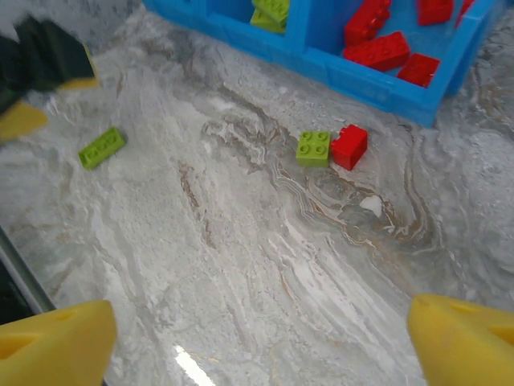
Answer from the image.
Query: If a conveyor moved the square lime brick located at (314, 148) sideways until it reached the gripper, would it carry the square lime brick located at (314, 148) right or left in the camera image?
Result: Left
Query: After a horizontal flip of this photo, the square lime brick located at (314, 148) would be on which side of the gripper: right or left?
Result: Left
